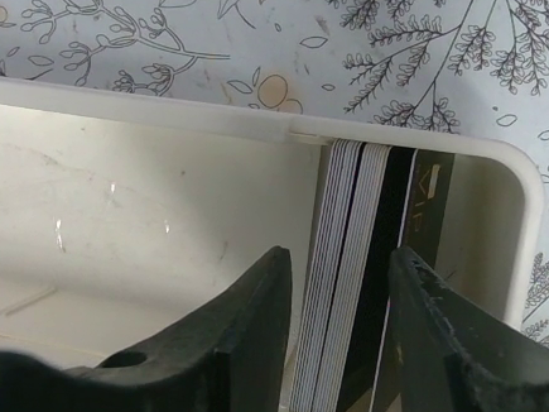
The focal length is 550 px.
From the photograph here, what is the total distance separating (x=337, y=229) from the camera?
0.504 ft

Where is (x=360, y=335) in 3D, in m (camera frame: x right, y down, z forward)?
(0.026, 0.038, 0.161)

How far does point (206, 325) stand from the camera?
0.093 metres

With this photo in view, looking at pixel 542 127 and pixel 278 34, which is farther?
pixel 278 34

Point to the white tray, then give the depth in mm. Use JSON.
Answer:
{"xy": [118, 101], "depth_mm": 160}

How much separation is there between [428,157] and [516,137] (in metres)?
0.049

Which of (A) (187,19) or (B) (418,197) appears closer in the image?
(B) (418,197)

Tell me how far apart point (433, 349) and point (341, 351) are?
8.3 cm

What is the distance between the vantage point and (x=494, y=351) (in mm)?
74

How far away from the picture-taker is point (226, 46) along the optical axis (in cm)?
21.2

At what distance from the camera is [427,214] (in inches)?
6.83

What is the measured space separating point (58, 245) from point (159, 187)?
0.055m

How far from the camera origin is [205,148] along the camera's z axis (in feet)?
0.716

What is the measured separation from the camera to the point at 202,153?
219 millimetres

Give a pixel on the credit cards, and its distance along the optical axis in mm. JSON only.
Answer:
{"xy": [357, 186], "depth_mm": 150}

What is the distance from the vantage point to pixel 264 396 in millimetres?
105

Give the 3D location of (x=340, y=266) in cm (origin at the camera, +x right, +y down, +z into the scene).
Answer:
(1.9, 1.7, 15.5)

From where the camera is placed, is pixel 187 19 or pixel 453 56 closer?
pixel 453 56

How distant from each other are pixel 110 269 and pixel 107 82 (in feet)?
0.254
